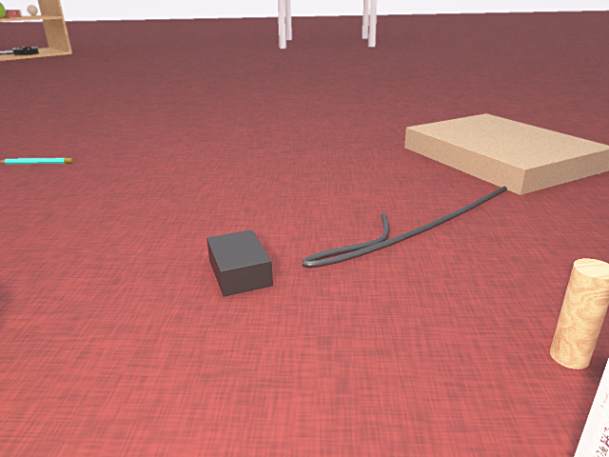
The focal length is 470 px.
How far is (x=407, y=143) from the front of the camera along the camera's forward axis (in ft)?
2.361

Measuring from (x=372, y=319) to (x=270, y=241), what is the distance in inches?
5.97

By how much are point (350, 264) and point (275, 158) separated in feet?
1.034

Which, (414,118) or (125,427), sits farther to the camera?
(414,118)

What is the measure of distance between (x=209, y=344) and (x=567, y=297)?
0.776 ft

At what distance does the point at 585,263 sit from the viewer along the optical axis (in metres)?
0.289

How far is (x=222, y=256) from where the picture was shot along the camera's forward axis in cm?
39.3

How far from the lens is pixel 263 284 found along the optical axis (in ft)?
1.285

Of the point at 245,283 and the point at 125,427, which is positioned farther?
the point at 245,283

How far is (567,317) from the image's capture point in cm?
29.5

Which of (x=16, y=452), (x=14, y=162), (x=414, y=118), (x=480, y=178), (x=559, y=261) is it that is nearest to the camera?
(x=16, y=452)

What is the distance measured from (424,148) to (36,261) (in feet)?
1.682

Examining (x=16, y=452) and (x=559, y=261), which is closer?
(x=16, y=452)

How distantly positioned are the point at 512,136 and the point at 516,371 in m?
0.445

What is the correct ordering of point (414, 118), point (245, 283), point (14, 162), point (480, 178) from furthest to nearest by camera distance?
point (414, 118), point (14, 162), point (480, 178), point (245, 283)

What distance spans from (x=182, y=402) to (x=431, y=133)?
1.732 ft

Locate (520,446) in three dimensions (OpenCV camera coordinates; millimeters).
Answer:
(116, 117, 254)

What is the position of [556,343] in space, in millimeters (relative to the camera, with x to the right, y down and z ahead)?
(164, 75, 308)

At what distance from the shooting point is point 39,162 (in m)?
0.692

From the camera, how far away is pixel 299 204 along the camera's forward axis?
0.547 m

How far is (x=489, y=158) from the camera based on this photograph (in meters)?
0.585

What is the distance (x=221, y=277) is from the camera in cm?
37.5

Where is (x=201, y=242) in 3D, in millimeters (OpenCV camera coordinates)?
(-102, 14, 468)
